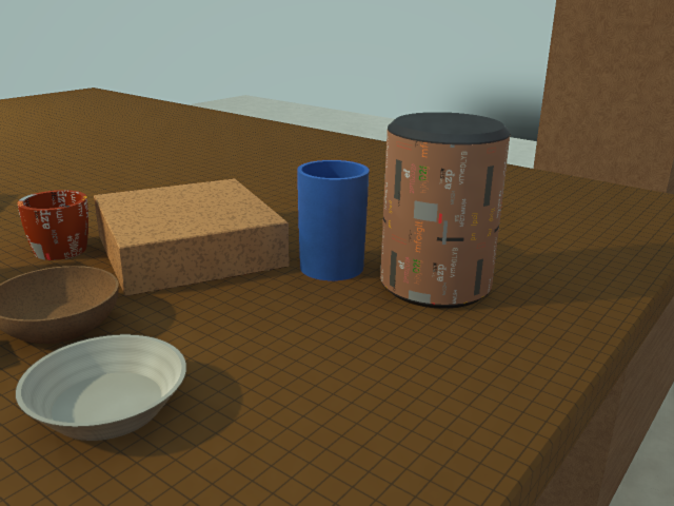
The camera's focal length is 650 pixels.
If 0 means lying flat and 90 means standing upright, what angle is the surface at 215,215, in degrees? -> 0
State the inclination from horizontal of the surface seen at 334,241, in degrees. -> 89
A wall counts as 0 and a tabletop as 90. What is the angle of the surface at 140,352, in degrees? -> 36
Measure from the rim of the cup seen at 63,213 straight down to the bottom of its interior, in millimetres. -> 38
